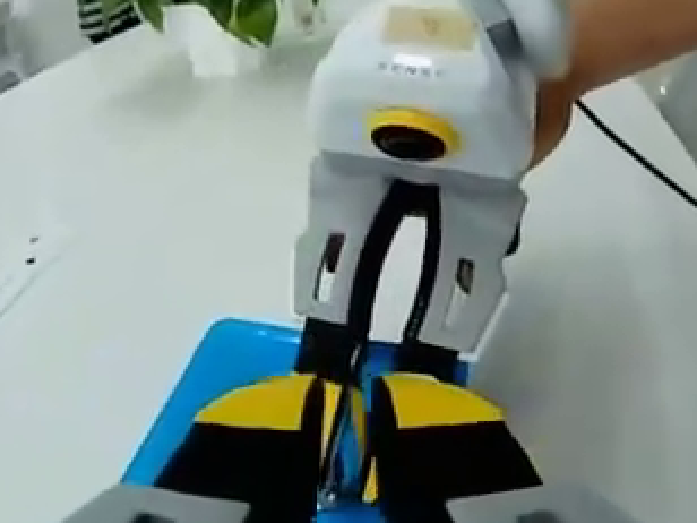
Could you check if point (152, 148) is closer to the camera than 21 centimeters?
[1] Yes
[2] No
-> [2] No
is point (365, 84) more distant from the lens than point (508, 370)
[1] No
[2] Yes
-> [1] No
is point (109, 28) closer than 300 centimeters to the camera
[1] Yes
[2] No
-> [1] Yes
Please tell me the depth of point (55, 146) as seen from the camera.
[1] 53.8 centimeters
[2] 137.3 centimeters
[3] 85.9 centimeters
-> [1] 53.8 centimeters
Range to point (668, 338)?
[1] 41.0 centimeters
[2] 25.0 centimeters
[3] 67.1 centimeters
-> [2] 25.0 centimeters
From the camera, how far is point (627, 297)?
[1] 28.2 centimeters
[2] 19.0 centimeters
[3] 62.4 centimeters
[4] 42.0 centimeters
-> [1] 28.2 centimeters
